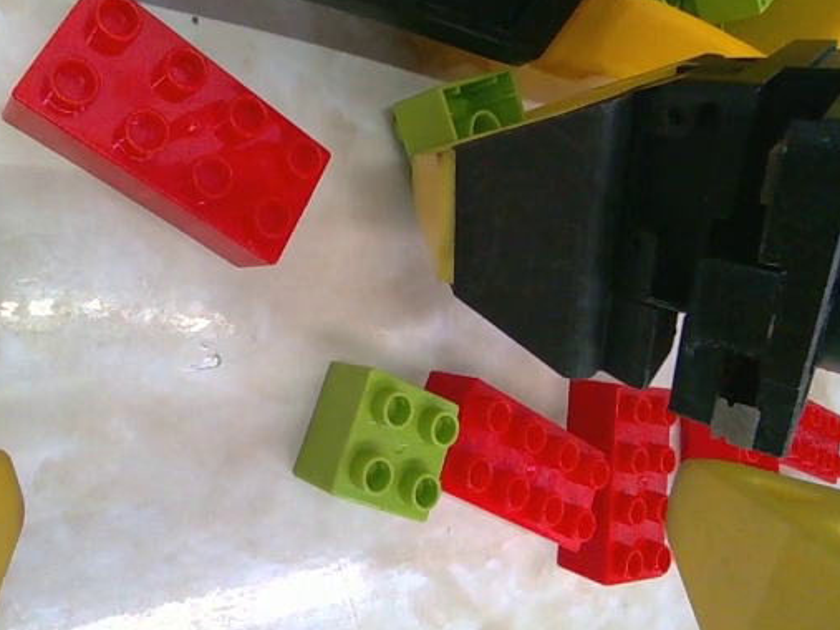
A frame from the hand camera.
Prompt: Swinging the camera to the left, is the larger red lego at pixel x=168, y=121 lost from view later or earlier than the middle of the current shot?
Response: later

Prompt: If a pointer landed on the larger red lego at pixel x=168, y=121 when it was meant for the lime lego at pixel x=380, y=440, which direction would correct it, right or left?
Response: right

